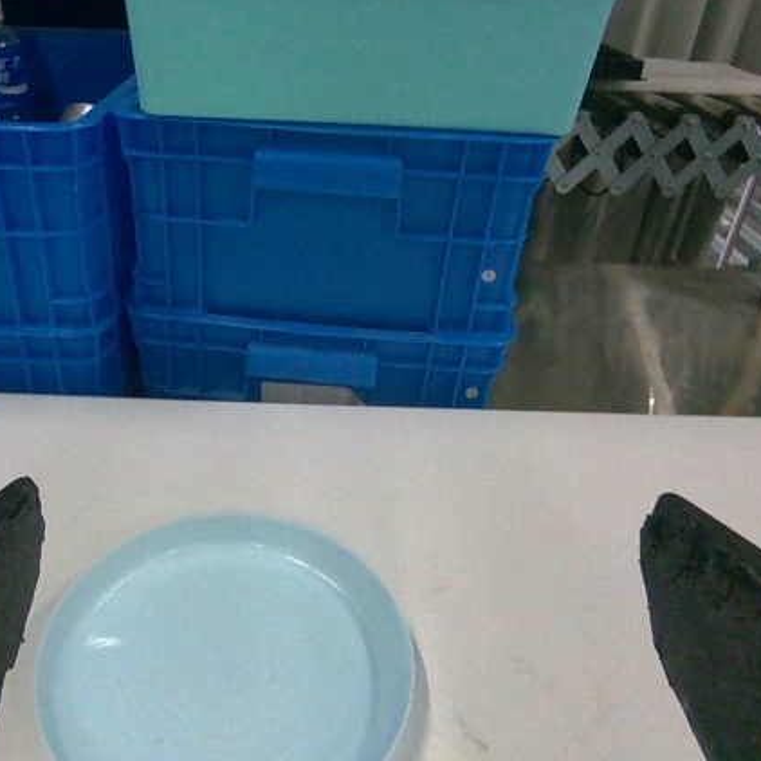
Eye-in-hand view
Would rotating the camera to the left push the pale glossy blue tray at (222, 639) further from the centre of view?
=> no
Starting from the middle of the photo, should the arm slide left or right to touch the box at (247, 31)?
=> left
